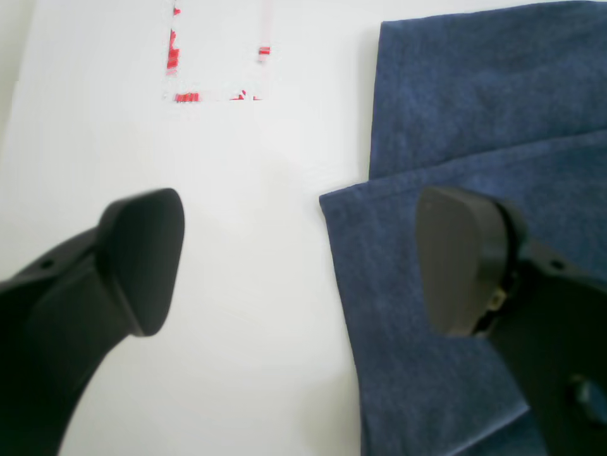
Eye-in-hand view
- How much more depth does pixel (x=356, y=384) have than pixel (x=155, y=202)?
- 10.8 cm
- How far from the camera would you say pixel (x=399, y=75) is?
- 22.7 cm
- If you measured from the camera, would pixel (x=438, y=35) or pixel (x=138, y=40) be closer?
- pixel (x=438, y=35)
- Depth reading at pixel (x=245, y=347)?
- 21.6 cm
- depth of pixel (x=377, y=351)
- 19.5 cm
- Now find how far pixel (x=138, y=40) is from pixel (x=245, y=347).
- 25.2 cm
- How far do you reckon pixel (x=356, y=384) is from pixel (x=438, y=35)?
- 22.7 cm
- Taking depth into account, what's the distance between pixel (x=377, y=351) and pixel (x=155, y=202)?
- 15.4 cm
